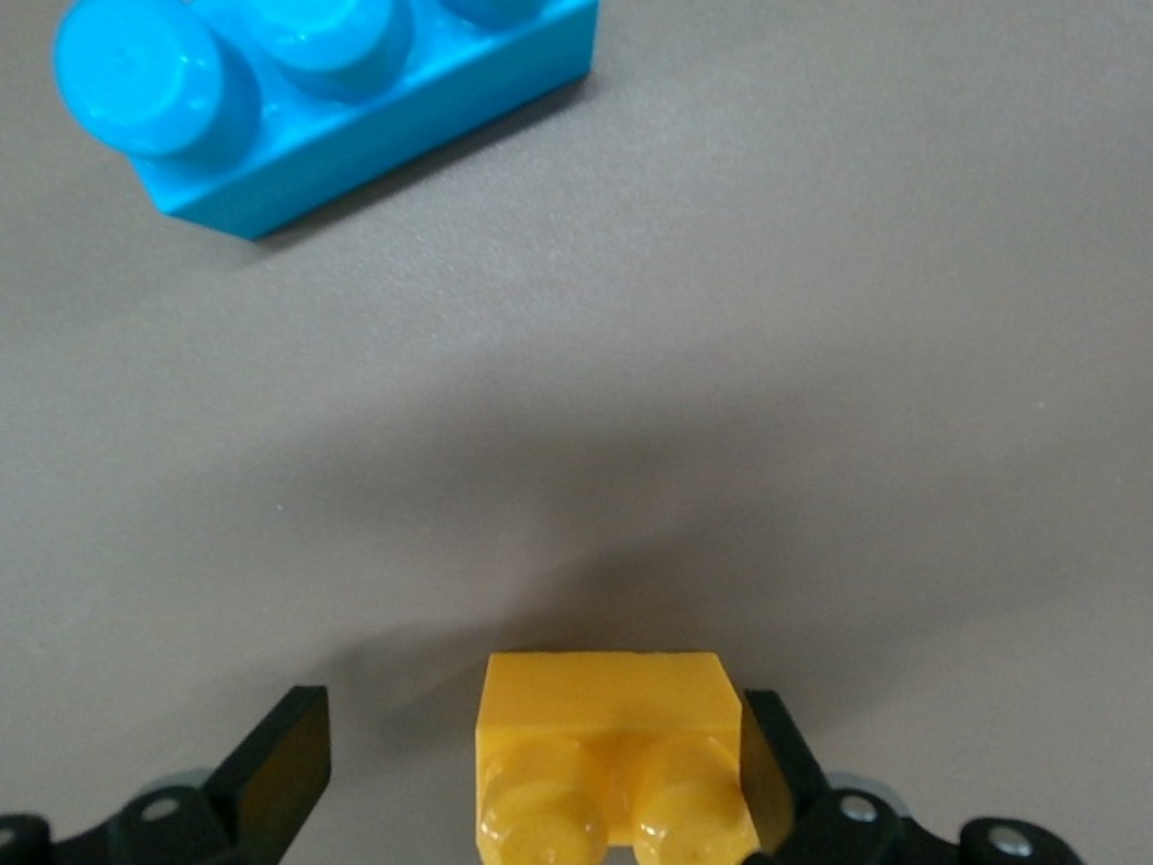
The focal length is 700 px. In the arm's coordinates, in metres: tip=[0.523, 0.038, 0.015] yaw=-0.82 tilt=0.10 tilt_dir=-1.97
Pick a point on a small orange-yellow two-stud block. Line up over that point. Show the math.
Small orange-yellow two-stud block: at (609, 759)
Spot straight below the gripper: (538, 704)
Offset right in the picture ≈ 0.015 m
Offset up in the picture ≈ -0.004 m
Picture right, in the arm's axes = (cos(yaw), sin(yaw)) = (cos(-0.82), sin(-0.82)) = (0.682, -0.731)
Picture up, in the arm's axes = (-sin(yaw), cos(yaw)) = (0.731, 0.682)
Move = offset right × picture right + offset up × picture up = 0.015 × (0.682, -0.731) + (-0.004) × (0.731, 0.682) = (0.007, -0.014) m
Target = tip + move = (0.523, 0.038) + (0.007, -0.014) = (0.530, 0.024) m
Length of the move = √(0.007² + (-0.014)²) = 0.016 m
Lined up before the move (within 0.02 m)? 0.016 < 0.02, so yes
